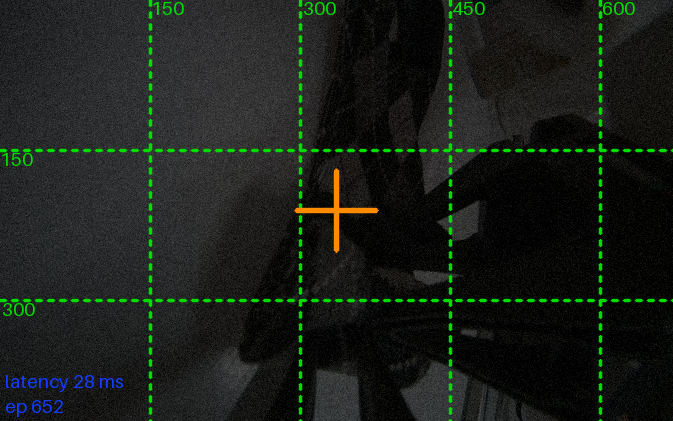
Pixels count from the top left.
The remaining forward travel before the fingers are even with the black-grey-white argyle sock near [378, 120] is 8.5cm.
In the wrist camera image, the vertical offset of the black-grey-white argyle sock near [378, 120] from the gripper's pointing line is 6.7cm up.
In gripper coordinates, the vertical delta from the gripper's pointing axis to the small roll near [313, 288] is 3.5cm up.
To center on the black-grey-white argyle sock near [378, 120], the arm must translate right.
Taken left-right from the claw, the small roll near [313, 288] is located 0.6cm left.
